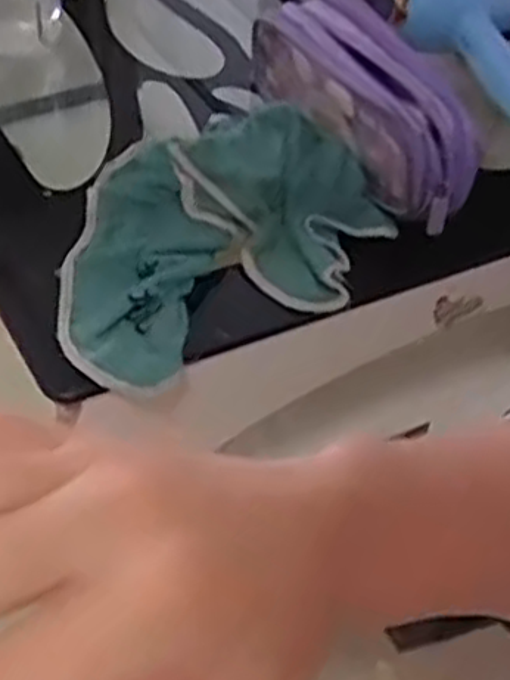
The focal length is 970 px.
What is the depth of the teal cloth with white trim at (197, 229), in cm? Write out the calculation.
Edges: (64, 355), (391, 213)
True span ≈ 24.5 cm
Span in pixels = √((391 - 64)² + (355 - 213)²) = 357 px
Depth = focal length · true span / span in pixels = 970 · 24.5 / 357 = 66.6 cm
